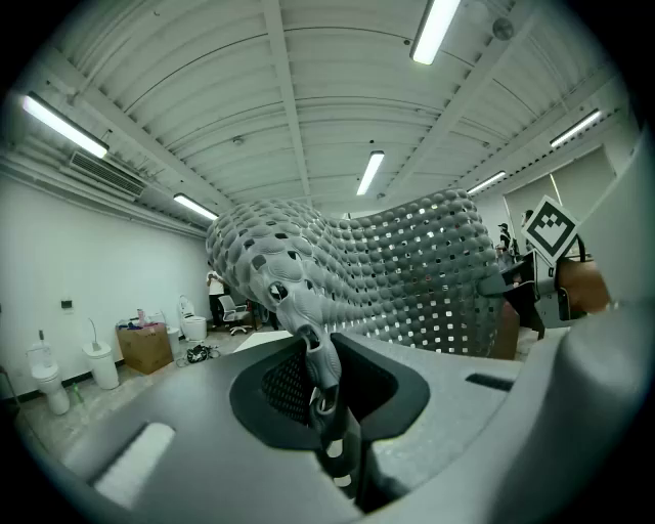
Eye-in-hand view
Depth comparison between the spot at pixel [320, 156] and the spot at pixel [452, 169]: which is farther? the spot at pixel [452, 169]
the depth at the spot at pixel [194, 262] in m? 3.36 meters
In the actual world, the spot at pixel [342, 172] is how far from the spot at pixel [330, 142] in m? 0.79 meters
At what distance from the camera does the spot at pixel [330, 142] appear in m? 1.81 meters
How far off is the spot at pixel [223, 195] from whoever took this picture in m? 2.55 meters
For this image, determine the depth of the spot at pixel [413, 157]. Measure in m. 2.08 meters
Determine whether the spot at pixel [342, 172] is located at a distance greater than 3.4 meters from the camera. (yes/no) no
